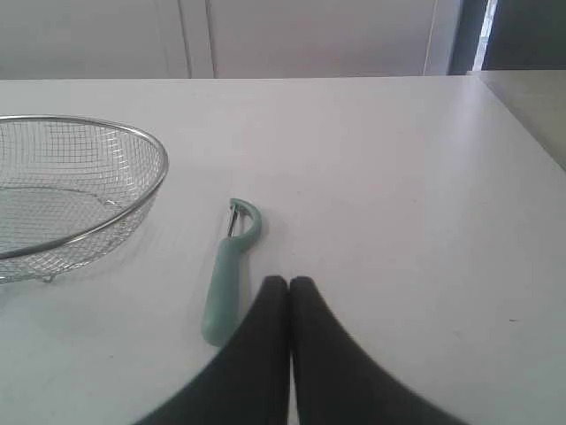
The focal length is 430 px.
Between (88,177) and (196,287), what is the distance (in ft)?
0.64

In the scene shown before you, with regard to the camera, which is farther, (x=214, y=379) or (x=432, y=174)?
(x=432, y=174)

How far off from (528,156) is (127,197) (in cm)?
43.1

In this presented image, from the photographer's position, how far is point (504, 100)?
0.61 m

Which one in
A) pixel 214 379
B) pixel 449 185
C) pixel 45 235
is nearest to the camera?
pixel 214 379

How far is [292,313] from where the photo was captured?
96 millimetres

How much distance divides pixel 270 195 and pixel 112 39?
30.78 inches

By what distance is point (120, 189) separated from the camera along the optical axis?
437 millimetres

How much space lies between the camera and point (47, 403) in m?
0.27

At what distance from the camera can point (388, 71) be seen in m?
1.04

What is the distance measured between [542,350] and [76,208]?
40.4 centimetres

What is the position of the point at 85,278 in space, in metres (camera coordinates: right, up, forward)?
(-0.158, -0.068, 0.352)

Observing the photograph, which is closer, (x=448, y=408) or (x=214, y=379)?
(x=214, y=379)

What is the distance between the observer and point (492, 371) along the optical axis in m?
0.28

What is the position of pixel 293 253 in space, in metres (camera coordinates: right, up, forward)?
(0.009, -0.051, 0.370)

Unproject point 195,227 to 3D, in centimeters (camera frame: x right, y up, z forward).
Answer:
(-7.9, -3.1, 40.0)

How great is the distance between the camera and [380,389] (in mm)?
67

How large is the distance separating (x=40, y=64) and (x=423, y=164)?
973 millimetres

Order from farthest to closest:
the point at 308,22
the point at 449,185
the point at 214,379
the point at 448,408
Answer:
1. the point at 308,22
2. the point at 449,185
3. the point at 448,408
4. the point at 214,379

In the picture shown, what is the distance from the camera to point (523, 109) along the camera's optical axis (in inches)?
23.13

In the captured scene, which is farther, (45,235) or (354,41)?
(354,41)

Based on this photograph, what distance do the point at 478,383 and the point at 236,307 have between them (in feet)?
0.54

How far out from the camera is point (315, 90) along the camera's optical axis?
657 millimetres
